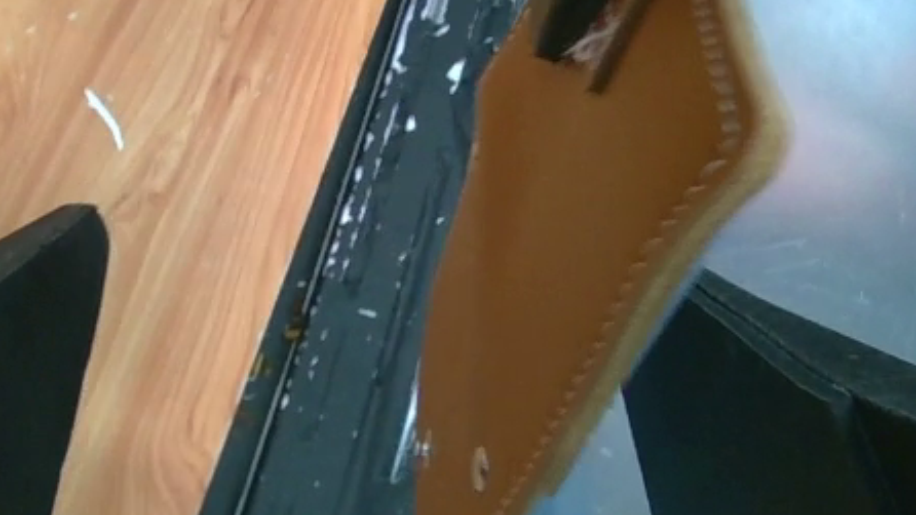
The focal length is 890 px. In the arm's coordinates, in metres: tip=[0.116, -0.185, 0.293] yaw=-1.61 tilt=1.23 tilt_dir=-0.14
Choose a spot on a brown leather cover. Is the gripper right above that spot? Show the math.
Brown leather cover: at (615, 171)
Where the gripper would land: (169, 365)
Offset right in the picture ≈ 0.016 m
Offset up in the picture ≈ -0.002 m
Picture right, in the arm's axes = (cos(yaw), sin(yaw)) = (cos(-1.61), sin(-1.61)) = (-0.039, -0.999)
Picture up, in the arm's axes = (-sin(yaw), cos(yaw)) = (0.999, -0.039)
Move = offset right × picture right + offset up × picture up = 0.016 × (-0.039, -0.999) + (-0.002) × (0.999, -0.039) = (-0.003, -0.016) m
Goal = tip + move = (0.116, -0.185) + (-0.003, -0.016) = (0.113, -0.201) m
Distance to move = √((-0.003)² + (-0.016)²) = 0.016 m
Lined up (within 0.02 m)? 0.016 < 0.02, so yes
